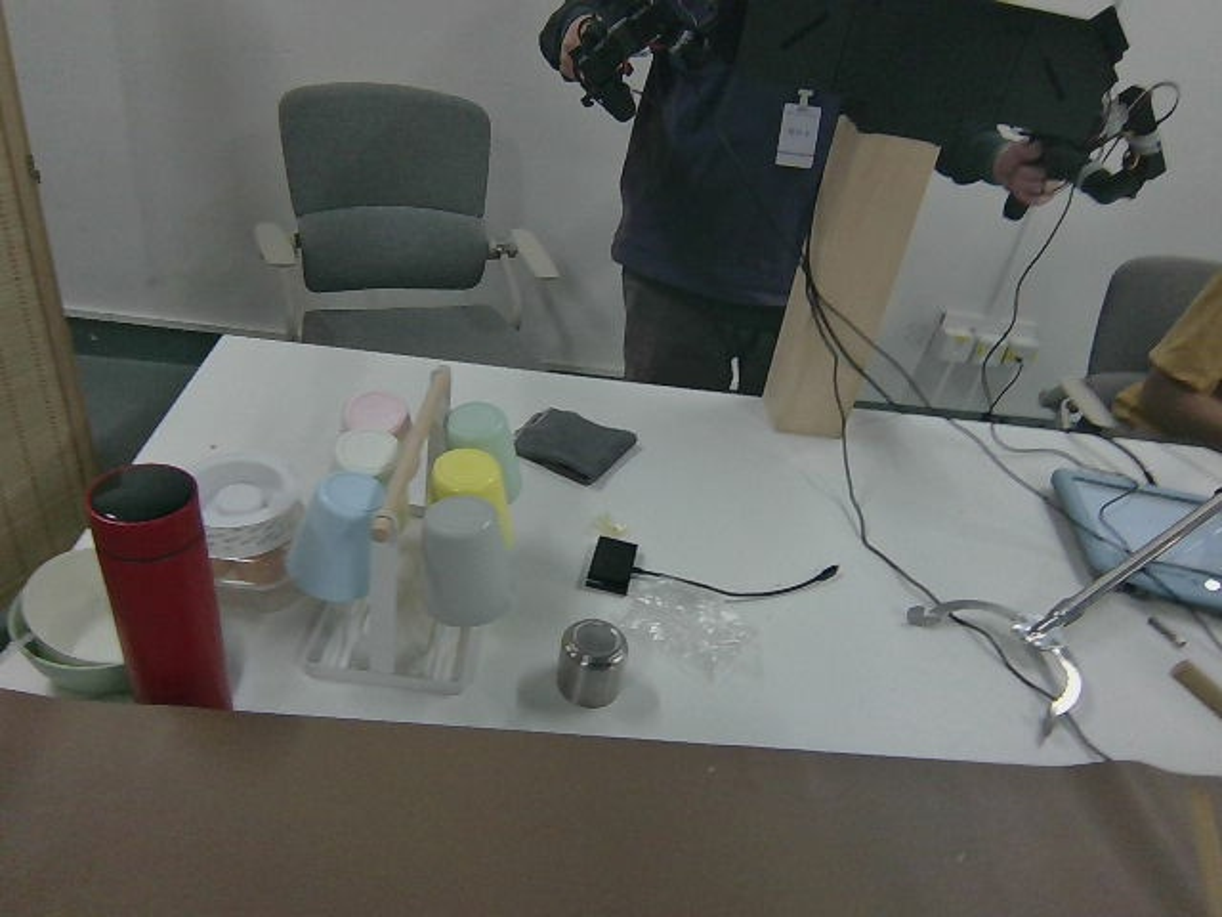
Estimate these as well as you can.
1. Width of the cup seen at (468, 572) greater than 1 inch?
Yes
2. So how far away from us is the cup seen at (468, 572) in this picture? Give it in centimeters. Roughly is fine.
66 centimeters
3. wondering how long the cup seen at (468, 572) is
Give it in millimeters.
101 millimeters
